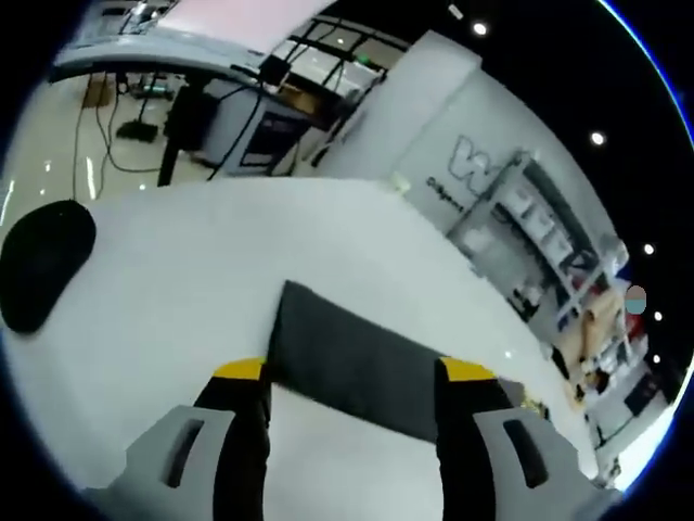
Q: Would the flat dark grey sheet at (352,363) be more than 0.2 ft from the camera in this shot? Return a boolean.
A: True
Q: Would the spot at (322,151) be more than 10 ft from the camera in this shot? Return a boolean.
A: False
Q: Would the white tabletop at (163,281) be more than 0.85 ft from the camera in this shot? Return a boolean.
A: False
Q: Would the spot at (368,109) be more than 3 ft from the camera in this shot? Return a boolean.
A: True
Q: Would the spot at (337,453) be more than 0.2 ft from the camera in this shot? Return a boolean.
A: True
